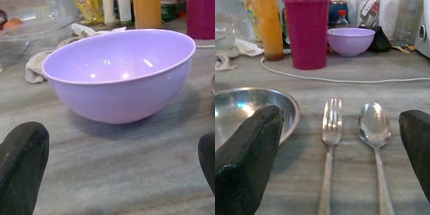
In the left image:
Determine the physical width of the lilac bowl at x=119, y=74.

4.5 in

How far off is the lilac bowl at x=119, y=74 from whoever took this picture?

The lilac bowl at x=119, y=74 sits about 10.7 in away.

